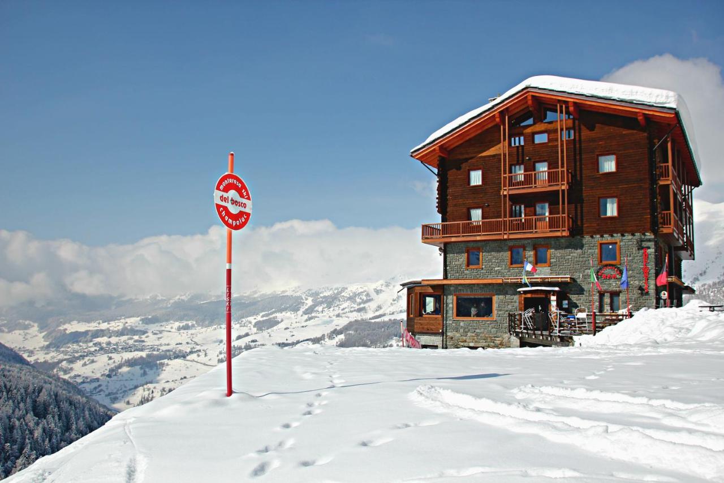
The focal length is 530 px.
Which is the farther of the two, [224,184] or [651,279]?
[651,279]

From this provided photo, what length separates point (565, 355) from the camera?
14258 millimetres

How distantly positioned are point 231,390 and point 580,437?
4866mm

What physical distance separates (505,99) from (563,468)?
3054 cm

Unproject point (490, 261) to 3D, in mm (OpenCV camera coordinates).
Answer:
(7634, 1174, 31516)

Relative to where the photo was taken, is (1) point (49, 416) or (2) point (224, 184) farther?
(1) point (49, 416)

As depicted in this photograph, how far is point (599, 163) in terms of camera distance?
98.1 ft

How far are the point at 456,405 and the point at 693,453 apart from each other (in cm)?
287

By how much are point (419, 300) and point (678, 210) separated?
55.6ft

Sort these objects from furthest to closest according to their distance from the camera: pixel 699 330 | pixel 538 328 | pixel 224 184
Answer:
pixel 538 328 > pixel 699 330 > pixel 224 184

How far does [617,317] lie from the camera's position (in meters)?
25.7

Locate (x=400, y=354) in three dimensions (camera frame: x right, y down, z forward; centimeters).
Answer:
(106, 309, 1449)

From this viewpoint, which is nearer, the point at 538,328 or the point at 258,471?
the point at 258,471

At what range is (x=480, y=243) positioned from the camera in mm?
31969

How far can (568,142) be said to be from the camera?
30781 mm

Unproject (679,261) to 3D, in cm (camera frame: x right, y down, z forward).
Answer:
(2307, 148, 3859)

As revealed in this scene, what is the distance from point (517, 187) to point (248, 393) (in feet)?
85.6

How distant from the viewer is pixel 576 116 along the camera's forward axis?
3053 centimetres

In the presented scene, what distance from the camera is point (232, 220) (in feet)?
27.8

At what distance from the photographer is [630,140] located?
95.8 ft

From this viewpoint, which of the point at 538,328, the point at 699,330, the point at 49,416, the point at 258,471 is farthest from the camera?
the point at 49,416

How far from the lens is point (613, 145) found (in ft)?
97.1

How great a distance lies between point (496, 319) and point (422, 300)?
484 centimetres
